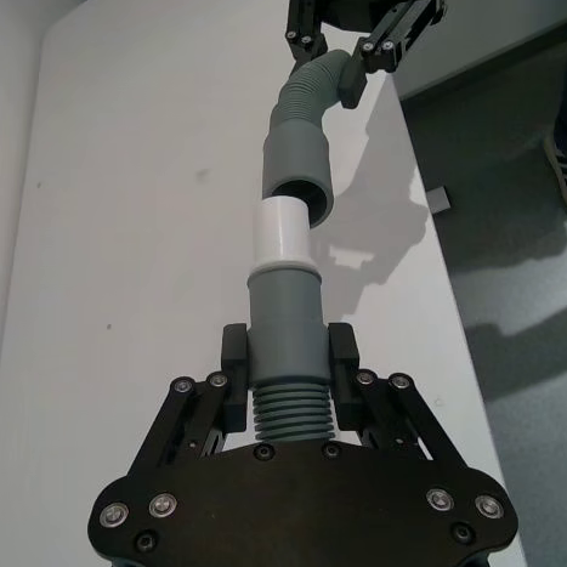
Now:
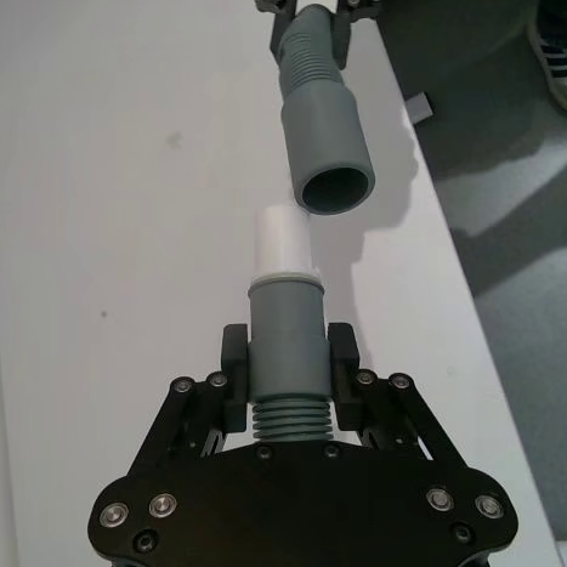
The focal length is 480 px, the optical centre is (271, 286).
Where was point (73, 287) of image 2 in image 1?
[85, 299]
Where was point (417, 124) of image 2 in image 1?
[434, 212]
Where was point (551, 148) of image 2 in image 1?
[564, 251]
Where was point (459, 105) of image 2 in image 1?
[476, 202]
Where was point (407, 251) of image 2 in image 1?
[404, 289]
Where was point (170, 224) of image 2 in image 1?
[187, 248]
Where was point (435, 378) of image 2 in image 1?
hidden
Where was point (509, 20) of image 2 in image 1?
[527, 132]
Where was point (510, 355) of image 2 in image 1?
[513, 451]
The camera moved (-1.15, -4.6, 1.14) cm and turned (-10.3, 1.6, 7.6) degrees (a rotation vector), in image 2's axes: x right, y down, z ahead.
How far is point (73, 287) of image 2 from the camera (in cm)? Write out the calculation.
Match in image 1: (85, 299)
Lens distortion: small
Without the rotation = (85, 299) rotated by (10.3, -1.6, -7.6) degrees = (66, 238)
Disparity in y = 238 − 287 = -49 px
Pixels from centre = 238 − 286 = -48 px
Depth = (focal length × move down − pixels from centre × move ahead) / disparity = (480 × (-4.6) − (-48) × 1.14) / (-49) = (-2208 − (-54.72)) / (-49) = -2153.28 / (-49) = 43.9 cm
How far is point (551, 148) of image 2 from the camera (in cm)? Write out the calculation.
Match in image 1: (564, 251)
Lens distortion: small
Without the rotation = (564, 251) rotated by (10.3, -1.6, -7.6) degrees = (543, 125)
Disparity in y = 125 − 148 = -23 px
Pixels from centre = 125 − 286 = -161 px
Depth = (focal length × move down − pixels from centre × move ahead) / disparity = (480 × (-4.6) − (-161) × 1.14) / (-23) = (-2208 − (-183.54)) / (-23) = -2024.46 / (-23) = 88.0 cm
